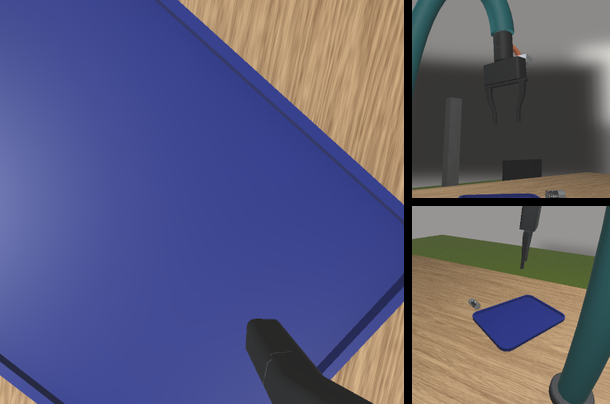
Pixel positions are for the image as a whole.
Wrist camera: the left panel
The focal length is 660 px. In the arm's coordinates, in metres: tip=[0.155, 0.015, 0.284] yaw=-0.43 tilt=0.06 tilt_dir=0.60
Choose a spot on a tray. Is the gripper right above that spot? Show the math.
Tray: pixel (109, 212)
Where the gripper would land: (102, 210)
Error right in the picture: about 0.004 m
Error up in the picture: about -0.001 m
Picture right, in the arm's axes = (cos(yaw), sin(yaw)) = (cos(-0.43), sin(-0.43)) = (0.909, -0.417)
Picture up, in the arm's axes = (-sin(yaw), cos(yaw)) = (0.417, 0.909)
Move = error right * picture right + error up * picture up = 0.004 * (0.909, -0.417) + (-0.001) * (0.417, 0.909) = (0.003, -0.003) m
Target = tip + move = (0.155, 0.015) + (0.003, -0.003) = (0.158, 0.012) m
Length of the move = sqrt(0.003^2 + (-0.003)^2) = 0.004 m
Lined up (within 0.02 m)? 0.004 < 0.02, so yes
